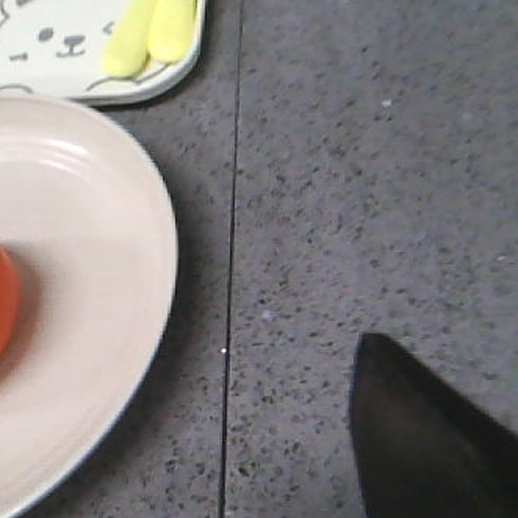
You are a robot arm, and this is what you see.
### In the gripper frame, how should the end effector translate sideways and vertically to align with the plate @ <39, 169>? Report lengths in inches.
2.3 inches left / 1.6 inches down.

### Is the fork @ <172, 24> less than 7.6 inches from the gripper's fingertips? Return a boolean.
False

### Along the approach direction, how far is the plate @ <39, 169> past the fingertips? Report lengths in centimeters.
22.5 centimeters.

